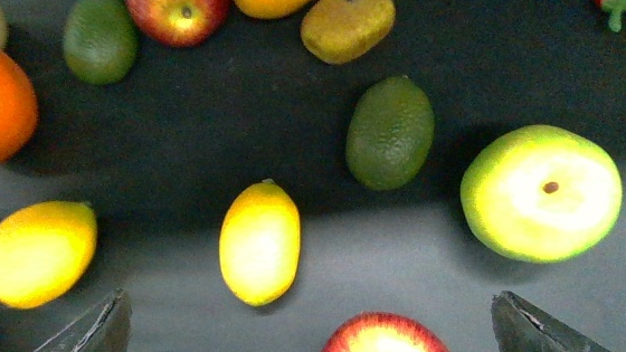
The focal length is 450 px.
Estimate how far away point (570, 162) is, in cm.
23.6
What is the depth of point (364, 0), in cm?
31.8
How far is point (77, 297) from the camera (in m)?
0.338
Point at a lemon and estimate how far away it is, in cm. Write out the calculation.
Pixel: (37, 253)
Edge pixels: (18, 210), (61, 295)
Size in pixels = sqrt((61 - 18)^2 + (295 - 210)^2) = 95 px
Real size: about 6.6 cm
Distance from the camera = focal length * real size / size in pixels = 450 * 6.6 / 95 = 31.3 cm
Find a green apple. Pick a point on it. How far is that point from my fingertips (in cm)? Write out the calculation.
Where the fingertips would meet: pixel (306, 307), depth: about 10.0 cm
Green apple: pixel (541, 191), depth: about 23.9 cm
Forward = object depth - fingertip depth = 23.9 - 10.0 = 13.9 cm
Right of the fingertips: about 13.9 cm
Down from the fingertips: about -3.1 cm
Straight-line distance = sqrt(forward^2 + right^2 + down^2) = sqrt(13.9^2 + 13.9^2 + (-3.1)^2) = 19.9 cm
